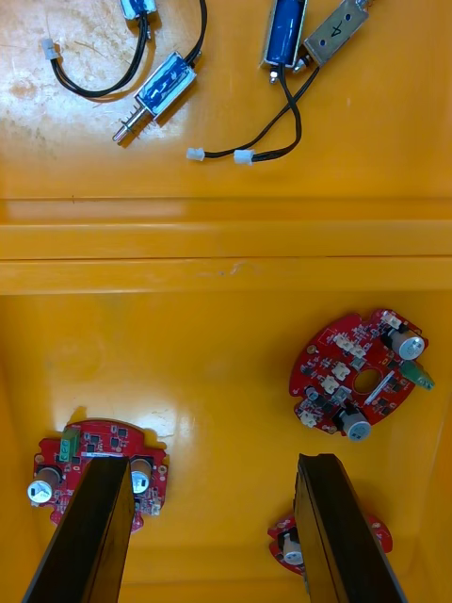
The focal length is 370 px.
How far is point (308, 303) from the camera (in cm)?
22.6
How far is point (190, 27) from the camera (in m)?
0.182
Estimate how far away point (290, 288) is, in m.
0.158
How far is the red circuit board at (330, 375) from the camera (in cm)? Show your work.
Physical size ≈ 7.5 cm
Opposite edges: (289, 384), (402, 361)
Apparent size = √((402 − 289)² + (384 − 361)²) = 115 px
Depth = focal length × physical size ÷ apparent size = 370 × 7.5 ÷ 115 = 24.1 cm
